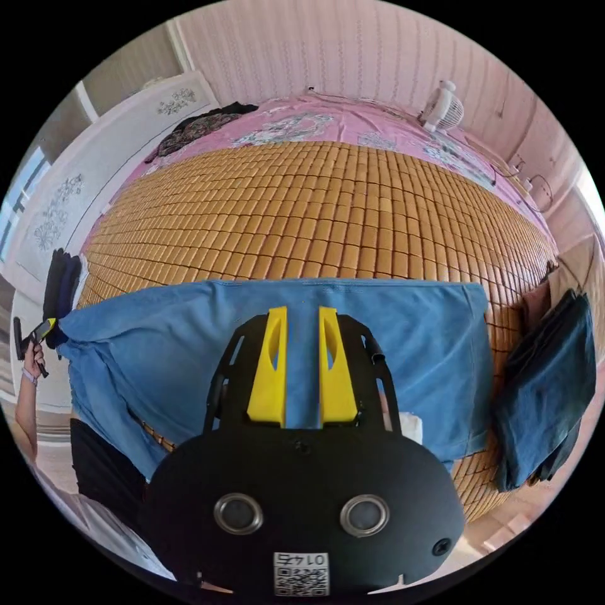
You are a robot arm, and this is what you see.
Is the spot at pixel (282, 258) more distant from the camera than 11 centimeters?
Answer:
Yes
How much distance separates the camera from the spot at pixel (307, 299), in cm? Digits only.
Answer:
18.5
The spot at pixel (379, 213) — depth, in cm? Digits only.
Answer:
21.6
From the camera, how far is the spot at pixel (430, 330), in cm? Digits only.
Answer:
15.9
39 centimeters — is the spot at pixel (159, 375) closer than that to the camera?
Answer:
Yes
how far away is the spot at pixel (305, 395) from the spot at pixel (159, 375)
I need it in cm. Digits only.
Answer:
18.9
